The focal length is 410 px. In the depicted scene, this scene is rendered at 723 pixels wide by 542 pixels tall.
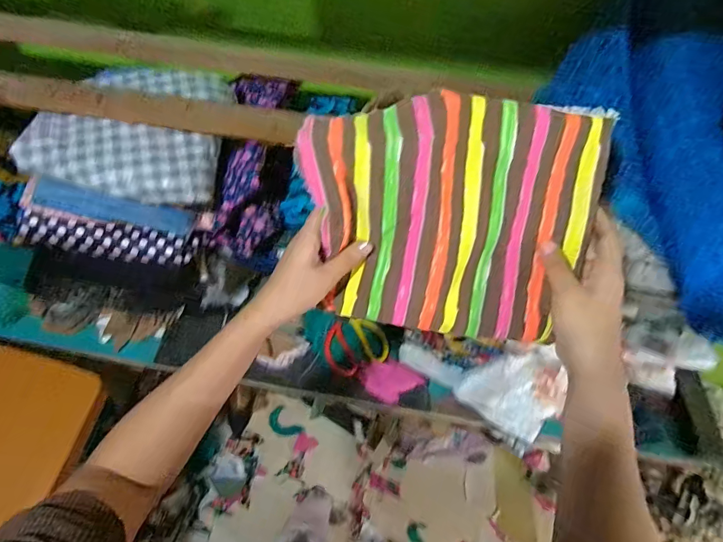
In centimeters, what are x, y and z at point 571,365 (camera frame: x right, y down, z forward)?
(16.8, 7.7, 36.1)

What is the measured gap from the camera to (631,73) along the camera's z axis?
0.54 m

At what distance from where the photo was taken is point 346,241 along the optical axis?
0.37 metres

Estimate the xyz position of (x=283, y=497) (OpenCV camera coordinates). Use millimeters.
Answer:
(-231, 659, 1181)

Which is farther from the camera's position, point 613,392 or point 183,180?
point 183,180

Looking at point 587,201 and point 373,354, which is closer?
point 587,201

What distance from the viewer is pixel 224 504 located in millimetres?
1150

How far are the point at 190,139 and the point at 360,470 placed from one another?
42.80 inches

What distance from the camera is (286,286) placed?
0.36 metres

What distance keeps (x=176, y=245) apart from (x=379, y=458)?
1.00 meters

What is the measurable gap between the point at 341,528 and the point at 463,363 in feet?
2.30

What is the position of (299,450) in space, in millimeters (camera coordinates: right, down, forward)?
(-195, 549, 1250)

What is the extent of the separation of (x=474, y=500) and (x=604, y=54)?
1173mm

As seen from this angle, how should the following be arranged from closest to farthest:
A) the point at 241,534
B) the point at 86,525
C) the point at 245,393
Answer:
1. the point at 86,525
2. the point at 241,534
3. the point at 245,393

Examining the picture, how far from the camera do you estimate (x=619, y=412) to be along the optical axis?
34.3 cm

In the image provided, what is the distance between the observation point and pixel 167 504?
111.1 cm

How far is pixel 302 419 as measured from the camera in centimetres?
129.2

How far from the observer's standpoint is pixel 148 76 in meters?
0.53

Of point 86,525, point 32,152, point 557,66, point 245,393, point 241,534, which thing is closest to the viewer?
point 86,525

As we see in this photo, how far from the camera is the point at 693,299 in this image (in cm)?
45.4

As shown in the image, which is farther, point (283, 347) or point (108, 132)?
point (283, 347)

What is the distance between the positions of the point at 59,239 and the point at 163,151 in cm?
20.4

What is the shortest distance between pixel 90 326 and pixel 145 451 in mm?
615
